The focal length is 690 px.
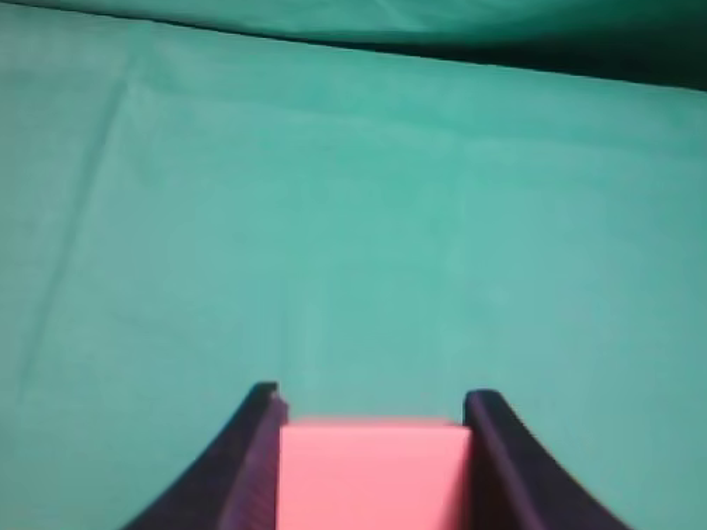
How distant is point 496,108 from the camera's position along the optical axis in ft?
1.41

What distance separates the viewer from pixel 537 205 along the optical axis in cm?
40.4

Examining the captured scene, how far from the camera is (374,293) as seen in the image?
0.40m

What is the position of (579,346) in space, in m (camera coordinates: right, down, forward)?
(0.123, 0.044, 0.374)

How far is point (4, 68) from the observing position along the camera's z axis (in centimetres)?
48.8

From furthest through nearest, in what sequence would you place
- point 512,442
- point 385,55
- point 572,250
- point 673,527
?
point 385,55 > point 572,250 > point 673,527 > point 512,442

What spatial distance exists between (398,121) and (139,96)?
176mm

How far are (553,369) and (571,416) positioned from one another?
2.6 centimetres

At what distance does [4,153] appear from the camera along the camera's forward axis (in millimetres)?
463

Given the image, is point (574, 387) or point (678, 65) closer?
point (574, 387)

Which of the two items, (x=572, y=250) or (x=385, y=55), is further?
(x=385, y=55)

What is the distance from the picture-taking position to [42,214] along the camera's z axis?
44.3 cm

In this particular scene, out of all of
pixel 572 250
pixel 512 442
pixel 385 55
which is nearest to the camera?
pixel 512 442

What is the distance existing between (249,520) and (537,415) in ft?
0.98

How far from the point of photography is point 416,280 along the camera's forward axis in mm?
398

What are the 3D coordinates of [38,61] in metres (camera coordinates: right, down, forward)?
(-0.219, -0.142, 0.486)

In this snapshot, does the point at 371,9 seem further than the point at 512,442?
Yes

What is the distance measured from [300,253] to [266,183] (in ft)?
0.17

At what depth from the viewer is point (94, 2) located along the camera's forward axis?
0.49 metres

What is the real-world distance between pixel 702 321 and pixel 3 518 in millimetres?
384

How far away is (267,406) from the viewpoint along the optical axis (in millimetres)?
106

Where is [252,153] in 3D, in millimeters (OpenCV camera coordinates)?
(-65, -71, 440)

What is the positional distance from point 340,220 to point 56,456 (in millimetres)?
202
